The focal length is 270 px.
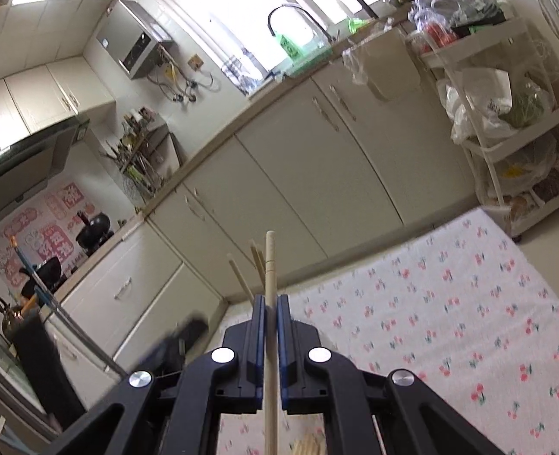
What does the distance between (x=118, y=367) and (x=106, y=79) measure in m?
1.99

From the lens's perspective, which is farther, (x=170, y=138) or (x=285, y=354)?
(x=170, y=138)

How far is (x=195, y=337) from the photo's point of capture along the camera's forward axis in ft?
0.61

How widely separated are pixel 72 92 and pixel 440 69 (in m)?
2.14

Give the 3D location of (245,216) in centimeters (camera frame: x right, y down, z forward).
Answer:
(-15.4, -5.1, 119.3)

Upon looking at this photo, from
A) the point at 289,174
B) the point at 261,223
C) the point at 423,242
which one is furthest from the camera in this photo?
the point at 261,223

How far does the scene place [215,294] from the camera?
1.55 meters

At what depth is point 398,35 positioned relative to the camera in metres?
0.54

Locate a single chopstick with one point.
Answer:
[269,261]

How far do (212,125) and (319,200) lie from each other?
3.083ft

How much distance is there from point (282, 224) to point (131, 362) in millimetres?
952

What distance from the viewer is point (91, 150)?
170.7 centimetres

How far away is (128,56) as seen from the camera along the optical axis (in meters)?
1.23

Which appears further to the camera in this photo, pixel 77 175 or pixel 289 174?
pixel 77 175

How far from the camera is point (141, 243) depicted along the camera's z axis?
1289mm

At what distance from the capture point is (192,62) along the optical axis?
135.4 centimetres

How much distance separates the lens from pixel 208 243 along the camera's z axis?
1.35 m

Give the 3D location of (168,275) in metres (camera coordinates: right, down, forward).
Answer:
(-0.608, 0.257, 1.351)
